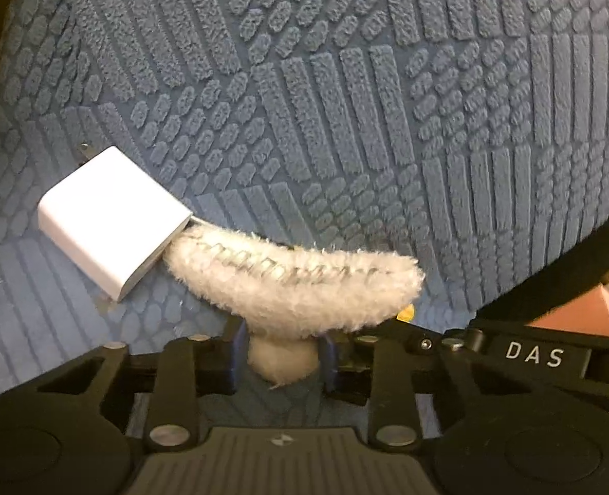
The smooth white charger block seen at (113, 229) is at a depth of 15.2 cm.
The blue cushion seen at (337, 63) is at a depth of 15.4 cm.
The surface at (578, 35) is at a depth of 13.0 cm.
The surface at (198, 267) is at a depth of 17.4 cm.
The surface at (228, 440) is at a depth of 6.1 cm.
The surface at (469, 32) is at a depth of 13.8 cm.
